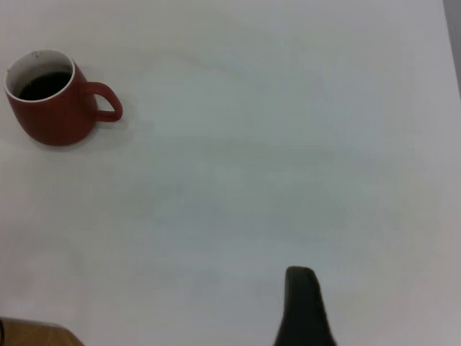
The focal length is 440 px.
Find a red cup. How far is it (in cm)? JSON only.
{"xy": [60, 119], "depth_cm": 51.6}
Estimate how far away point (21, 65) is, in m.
0.532
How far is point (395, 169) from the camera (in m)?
0.555
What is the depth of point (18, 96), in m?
0.528
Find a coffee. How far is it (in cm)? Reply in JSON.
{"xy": [44, 86], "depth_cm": 55.3}
